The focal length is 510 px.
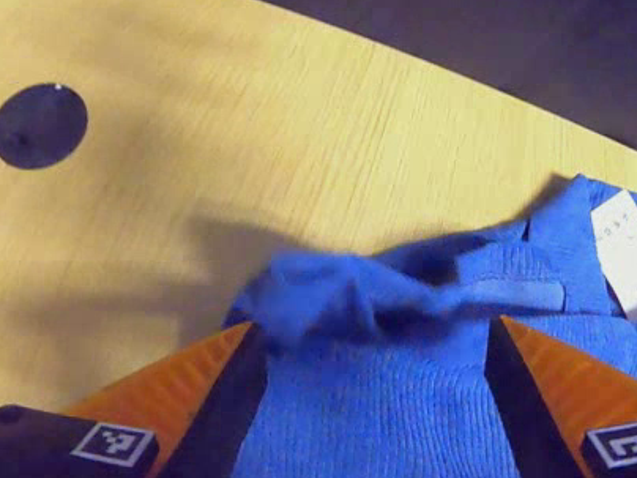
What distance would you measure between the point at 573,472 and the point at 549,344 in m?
0.056

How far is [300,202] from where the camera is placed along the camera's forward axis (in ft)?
0.939

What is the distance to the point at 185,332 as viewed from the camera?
0.840 feet

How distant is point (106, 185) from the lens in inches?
10.52

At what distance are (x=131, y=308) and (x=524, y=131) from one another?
27.6cm

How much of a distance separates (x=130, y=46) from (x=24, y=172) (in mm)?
114

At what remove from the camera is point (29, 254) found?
24.8 cm

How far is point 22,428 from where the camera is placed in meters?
0.082

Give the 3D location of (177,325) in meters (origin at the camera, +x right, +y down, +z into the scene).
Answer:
(-0.074, 0.053, 0.257)

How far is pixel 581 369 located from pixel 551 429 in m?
0.026

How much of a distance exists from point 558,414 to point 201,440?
7.7 cm

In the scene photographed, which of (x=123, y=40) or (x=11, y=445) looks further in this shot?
(x=123, y=40)

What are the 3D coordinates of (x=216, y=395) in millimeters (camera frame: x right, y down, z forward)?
(-26, 44, 119)

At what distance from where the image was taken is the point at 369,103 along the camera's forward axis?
0.303 meters

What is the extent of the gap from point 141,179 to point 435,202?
0.174 m

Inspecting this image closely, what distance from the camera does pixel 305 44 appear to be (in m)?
0.306

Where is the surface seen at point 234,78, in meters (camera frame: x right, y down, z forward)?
(-0.054, -0.111, 0.296)

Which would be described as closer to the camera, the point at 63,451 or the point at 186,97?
the point at 63,451

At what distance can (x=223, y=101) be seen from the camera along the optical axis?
29.2 cm

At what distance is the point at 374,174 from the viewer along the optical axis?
0.968 feet
